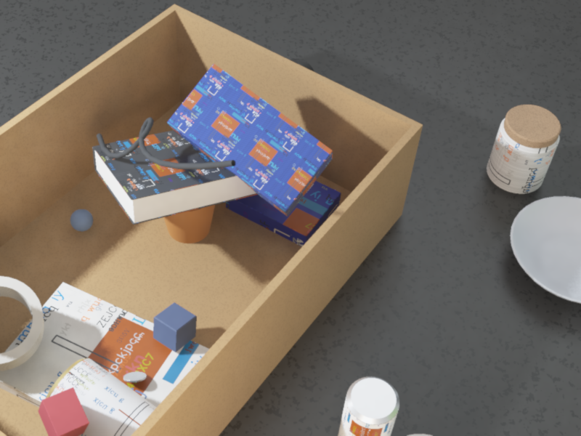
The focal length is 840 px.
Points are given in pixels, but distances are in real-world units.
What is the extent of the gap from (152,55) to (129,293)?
13.52 inches

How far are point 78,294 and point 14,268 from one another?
0.107m

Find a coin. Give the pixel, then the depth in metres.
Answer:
(134, 376), 0.947 metres

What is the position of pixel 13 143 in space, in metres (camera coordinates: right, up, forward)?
(-0.336, 0.090, 1.020)

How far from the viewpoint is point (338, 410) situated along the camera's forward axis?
97.0 centimetres

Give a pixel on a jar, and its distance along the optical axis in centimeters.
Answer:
[523,148], 114.4 centimeters

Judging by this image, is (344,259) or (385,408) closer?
(385,408)

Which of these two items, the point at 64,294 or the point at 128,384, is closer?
the point at 128,384

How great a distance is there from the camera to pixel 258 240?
3.689ft

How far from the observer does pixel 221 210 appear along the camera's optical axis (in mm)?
1156

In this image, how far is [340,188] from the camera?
1195 mm

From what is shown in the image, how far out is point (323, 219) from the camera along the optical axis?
113.5 cm

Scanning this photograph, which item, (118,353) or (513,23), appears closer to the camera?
(118,353)

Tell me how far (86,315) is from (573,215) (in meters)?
0.667

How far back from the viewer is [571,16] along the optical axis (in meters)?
1.506

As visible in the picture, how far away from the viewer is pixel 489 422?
0.970 metres

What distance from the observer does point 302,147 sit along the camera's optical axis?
1.006m

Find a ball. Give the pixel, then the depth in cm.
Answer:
[81, 220], 109.8 cm

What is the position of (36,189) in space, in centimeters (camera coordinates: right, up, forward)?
(-33.2, 3.8, 110.1)

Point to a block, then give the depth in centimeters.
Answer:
(63, 414), 79.5 centimeters

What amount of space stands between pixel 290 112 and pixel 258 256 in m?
0.209
